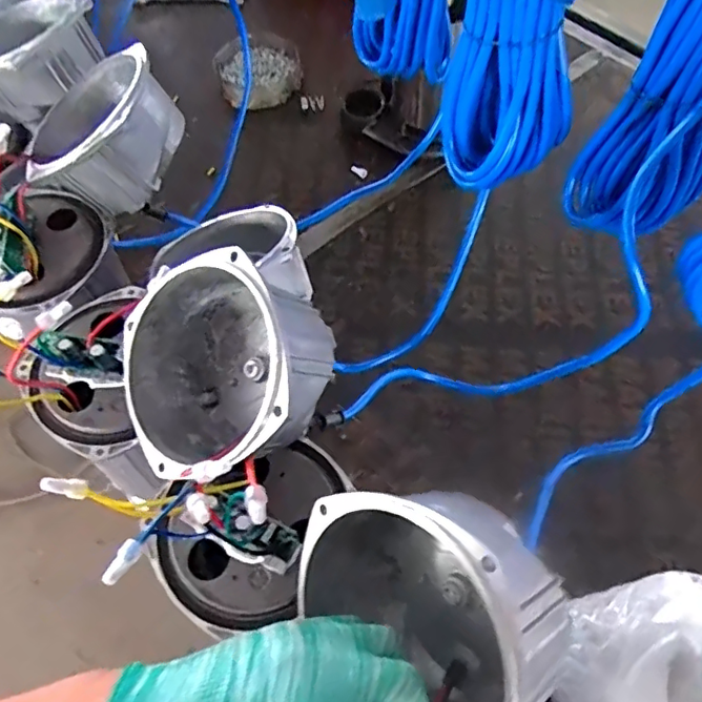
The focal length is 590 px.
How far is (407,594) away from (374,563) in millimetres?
27

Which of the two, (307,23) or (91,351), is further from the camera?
(307,23)

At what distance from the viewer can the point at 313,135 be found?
3.046ft

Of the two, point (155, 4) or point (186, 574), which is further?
point (155, 4)

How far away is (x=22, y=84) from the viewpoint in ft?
1.79

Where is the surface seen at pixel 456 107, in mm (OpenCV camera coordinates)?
(78, -180, 436)

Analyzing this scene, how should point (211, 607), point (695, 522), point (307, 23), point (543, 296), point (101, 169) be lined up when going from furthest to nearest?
point (307, 23) > point (543, 296) > point (695, 522) > point (101, 169) > point (211, 607)

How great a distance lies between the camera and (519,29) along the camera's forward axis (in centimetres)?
36.7

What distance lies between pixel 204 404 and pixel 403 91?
2.052 ft

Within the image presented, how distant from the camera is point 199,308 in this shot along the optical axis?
428 mm

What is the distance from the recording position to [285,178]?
88.8 centimetres

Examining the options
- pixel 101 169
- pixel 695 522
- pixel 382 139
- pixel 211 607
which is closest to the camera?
pixel 211 607

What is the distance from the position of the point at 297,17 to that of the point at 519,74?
830 mm

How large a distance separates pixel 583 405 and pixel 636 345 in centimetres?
10.3

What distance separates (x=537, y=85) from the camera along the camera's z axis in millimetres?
398

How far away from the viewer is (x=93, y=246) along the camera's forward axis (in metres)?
0.52

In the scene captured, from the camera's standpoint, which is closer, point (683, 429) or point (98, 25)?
point (683, 429)

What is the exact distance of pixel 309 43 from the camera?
1085 millimetres

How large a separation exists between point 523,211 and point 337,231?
10.48 inches

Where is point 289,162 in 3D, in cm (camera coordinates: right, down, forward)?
(-9.4, -28.7, 89.8)

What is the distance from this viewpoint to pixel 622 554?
60.3 centimetres

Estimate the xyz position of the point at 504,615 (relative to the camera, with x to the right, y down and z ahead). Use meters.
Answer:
(0.066, 0.113, 0.252)

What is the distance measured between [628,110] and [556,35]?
7.0 centimetres
